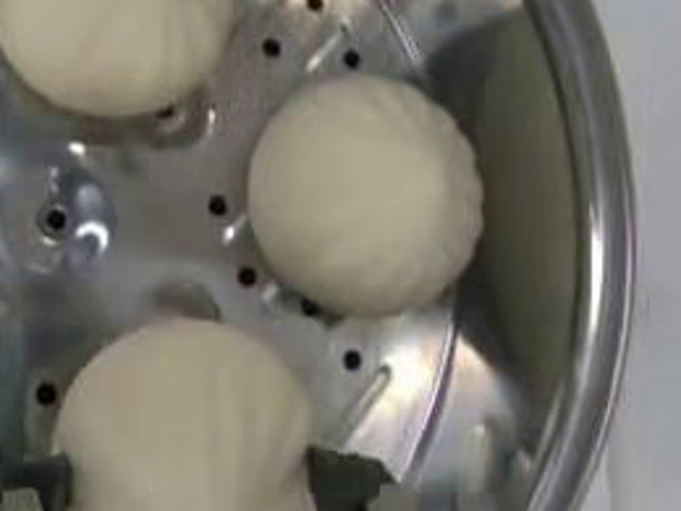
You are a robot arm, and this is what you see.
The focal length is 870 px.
distance camera point <61, 302> ~24.9 centimetres
How far away from the viewer does point <265, 134> sit? ~27.2 centimetres
Guess how far point <514, 27> is from the lens. ~26.9 centimetres
what's the real distance point <467, 43> to point <265, 134> ~6.7 centimetres
Roughly how far is point <438, 108> from point <1, 318> in the actual scene? ~14.4 centimetres
how far away is point <370, 444> from point <514, 27> ~13.3 centimetres
For point <467, 43> and point <1, 318>, which is farther from the camera? Point <467, 43>
